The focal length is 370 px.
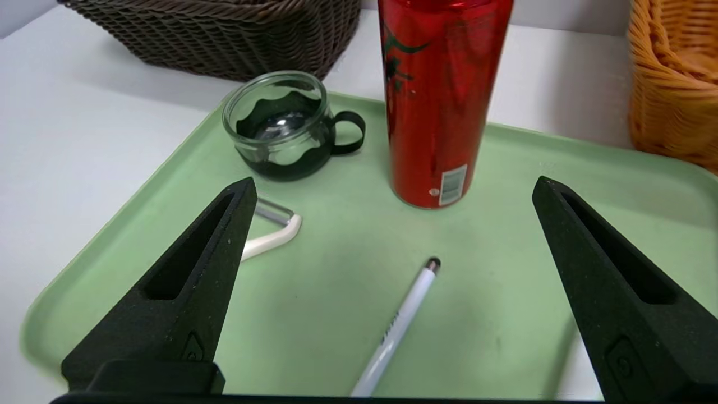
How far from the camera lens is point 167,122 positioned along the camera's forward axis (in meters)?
0.349

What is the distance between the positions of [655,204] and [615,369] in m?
0.218

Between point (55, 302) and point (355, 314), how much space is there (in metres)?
0.200

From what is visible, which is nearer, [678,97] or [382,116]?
[678,97]

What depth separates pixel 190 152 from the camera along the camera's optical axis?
1.021 feet

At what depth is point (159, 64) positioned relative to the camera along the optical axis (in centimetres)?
39.5

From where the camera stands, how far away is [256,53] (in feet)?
0.988

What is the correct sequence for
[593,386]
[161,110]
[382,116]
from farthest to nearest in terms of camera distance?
[161,110]
[382,116]
[593,386]

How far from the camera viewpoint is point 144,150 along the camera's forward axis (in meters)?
0.329

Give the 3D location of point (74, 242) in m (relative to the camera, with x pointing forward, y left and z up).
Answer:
(0.274, 0.217, -0.027)

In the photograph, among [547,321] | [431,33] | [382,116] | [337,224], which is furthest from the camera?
[382,116]

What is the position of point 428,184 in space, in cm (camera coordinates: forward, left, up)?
(22.6, -4.1, 1.4)

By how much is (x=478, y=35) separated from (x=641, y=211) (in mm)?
186

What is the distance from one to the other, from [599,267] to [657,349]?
0.023 m

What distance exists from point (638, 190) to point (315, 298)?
0.233 meters

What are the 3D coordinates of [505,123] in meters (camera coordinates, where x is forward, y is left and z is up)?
(0.304, -0.119, 0.070)

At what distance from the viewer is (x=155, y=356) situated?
6.5 centimetres

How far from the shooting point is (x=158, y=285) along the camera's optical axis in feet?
0.272

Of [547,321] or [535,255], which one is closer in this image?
[547,321]

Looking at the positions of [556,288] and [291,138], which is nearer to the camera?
[556,288]

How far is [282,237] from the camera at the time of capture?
9.86 inches

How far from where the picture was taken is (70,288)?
0.246 meters
